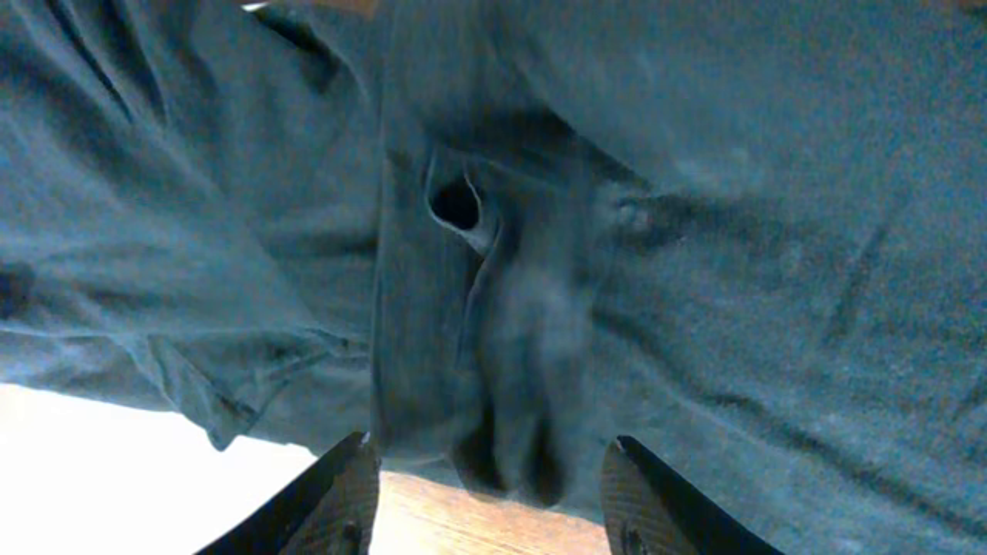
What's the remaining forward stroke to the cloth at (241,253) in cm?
11.2 centimeters.

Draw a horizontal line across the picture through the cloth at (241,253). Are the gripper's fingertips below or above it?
Below.

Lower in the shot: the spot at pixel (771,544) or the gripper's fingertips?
The spot at pixel (771,544).

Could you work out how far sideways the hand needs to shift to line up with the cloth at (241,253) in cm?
9.9 centimeters left.

